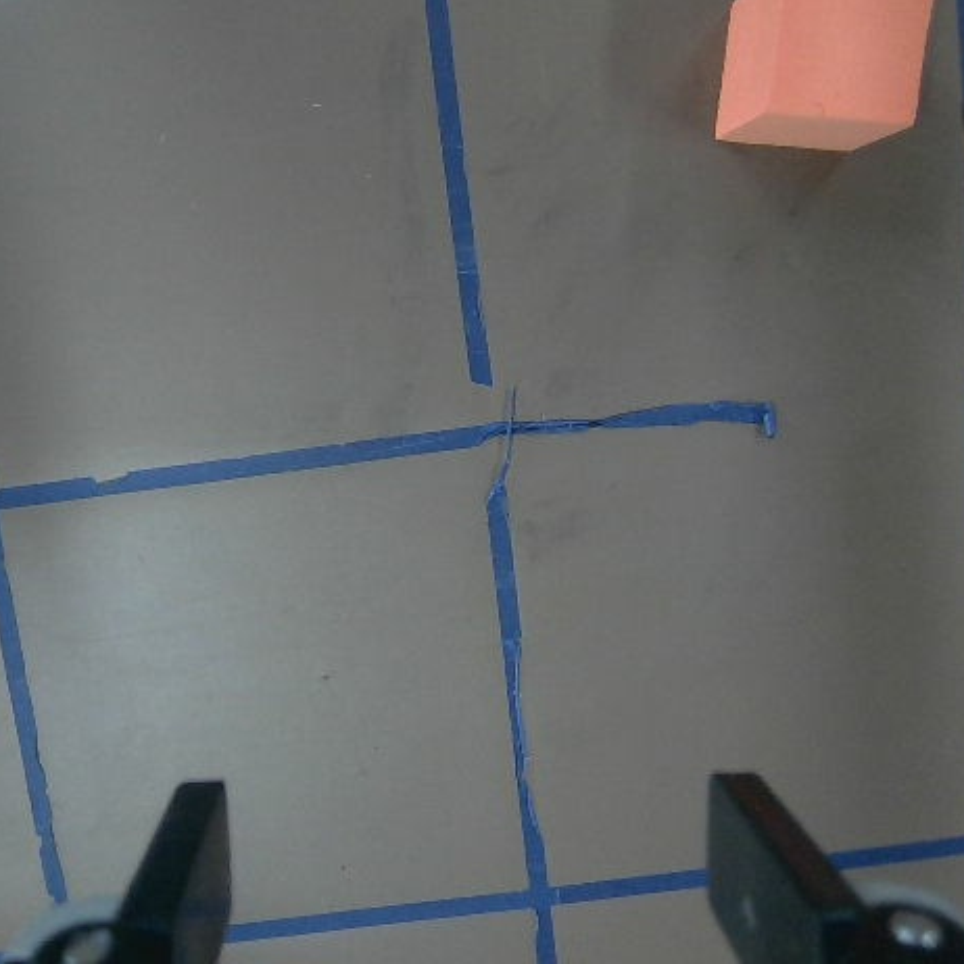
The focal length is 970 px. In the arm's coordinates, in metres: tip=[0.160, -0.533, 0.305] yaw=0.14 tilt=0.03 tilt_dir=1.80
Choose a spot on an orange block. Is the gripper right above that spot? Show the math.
Orange block: at (827, 36)
Going straight down, the gripper lands at: (425, 539)
Error right in the picture ≈ 0.160 m
Error up in the picture ≈ 0.207 m
Picture right, in the arm's axes = (cos(yaw), sin(yaw)) = (cos(0.14), sin(0.14)) = (0.990, 0.140)
Picture up, in the arm's axes = (-sin(yaw), cos(yaw)) = (-0.140, 0.990)
Move = error right × picture right + error up × picture up = 0.160 × (0.990, 0.140) + 0.207 × (-0.140, 0.990) = (0.129, 0.227) m
Goal = tip + move = (0.160, -0.533) + (0.129, 0.227) = (0.289, -0.306) m
Distance to move = √(0.129² + 0.227²) = 0.261 m
Lined up (within 0.02 m)? 0.261 ≥ 0.02, so no
